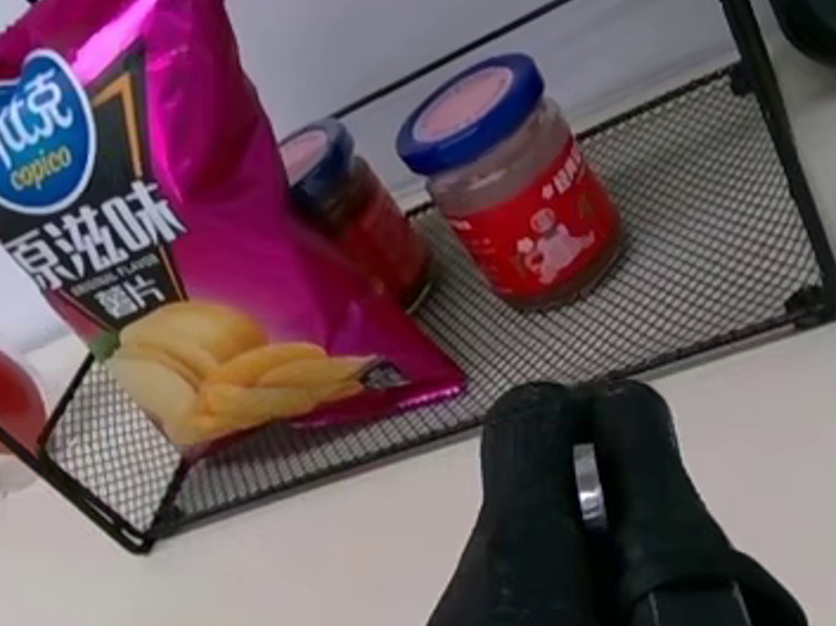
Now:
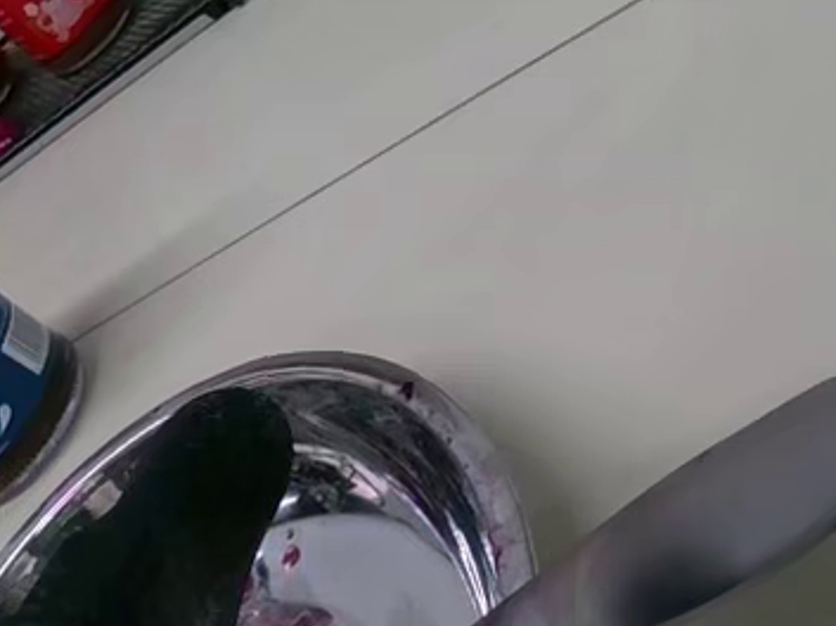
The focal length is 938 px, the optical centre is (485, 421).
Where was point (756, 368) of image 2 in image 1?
out of view
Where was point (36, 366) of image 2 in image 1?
out of view
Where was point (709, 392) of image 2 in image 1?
out of view
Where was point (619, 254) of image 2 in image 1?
out of view
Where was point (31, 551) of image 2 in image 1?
out of view
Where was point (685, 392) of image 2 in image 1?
out of view
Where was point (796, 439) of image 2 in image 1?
out of view
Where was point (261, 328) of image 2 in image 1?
out of view
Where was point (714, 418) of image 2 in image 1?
out of view
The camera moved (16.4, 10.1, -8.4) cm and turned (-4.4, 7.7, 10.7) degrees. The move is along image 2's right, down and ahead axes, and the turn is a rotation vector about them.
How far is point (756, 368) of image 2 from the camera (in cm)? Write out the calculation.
Same point in image 1: out of view, so can't triangulate
Depth ~ 14.9 cm
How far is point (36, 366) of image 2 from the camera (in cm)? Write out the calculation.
Same point in image 1: out of view, so can't triangulate
Depth ~ 26.0 cm
